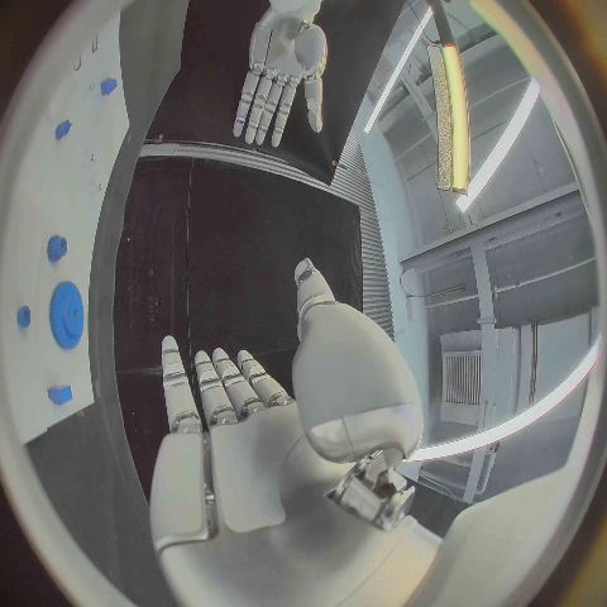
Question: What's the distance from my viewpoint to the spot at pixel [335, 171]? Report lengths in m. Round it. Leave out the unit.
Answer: 1.2

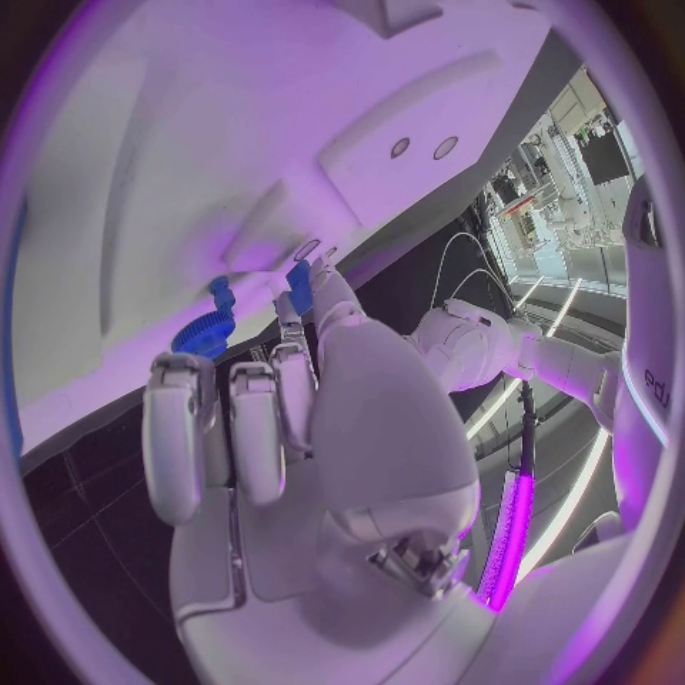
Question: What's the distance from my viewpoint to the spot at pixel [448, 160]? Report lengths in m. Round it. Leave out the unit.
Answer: 0.1

